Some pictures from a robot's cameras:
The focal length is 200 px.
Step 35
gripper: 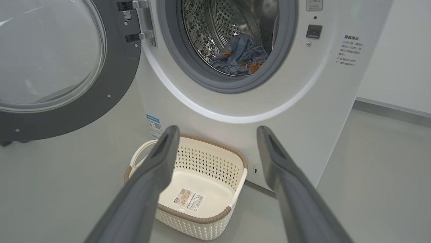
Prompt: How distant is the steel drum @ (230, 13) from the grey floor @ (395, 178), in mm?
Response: 781 millimeters

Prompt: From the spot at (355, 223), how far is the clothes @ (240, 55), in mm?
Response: 551 millimeters

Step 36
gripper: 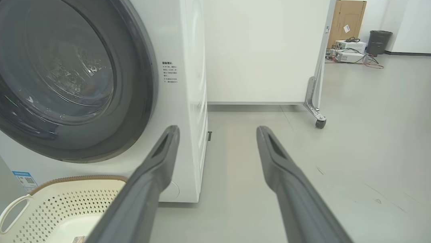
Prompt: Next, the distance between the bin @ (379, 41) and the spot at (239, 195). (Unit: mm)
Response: 2592 millimeters

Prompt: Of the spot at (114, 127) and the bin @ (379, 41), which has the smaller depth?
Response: the spot at (114, 127)

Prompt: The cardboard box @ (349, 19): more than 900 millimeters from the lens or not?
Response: yes

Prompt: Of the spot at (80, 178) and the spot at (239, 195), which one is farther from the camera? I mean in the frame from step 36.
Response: the spot at (239, 195)

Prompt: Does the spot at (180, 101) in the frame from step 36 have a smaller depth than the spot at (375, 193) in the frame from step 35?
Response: yes

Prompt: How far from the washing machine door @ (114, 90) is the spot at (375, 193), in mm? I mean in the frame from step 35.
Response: 798 millimeters

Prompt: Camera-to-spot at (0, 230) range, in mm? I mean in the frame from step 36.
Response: 399 millimeters

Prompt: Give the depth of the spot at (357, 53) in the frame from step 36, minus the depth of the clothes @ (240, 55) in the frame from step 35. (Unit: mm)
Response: 1573 millimeters

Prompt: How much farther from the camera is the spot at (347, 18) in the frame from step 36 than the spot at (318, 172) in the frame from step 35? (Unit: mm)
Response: 1770 millimeters

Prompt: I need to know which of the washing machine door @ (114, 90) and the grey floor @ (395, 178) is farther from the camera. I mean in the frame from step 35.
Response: the grey floor

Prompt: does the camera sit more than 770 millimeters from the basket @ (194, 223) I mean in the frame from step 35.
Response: no

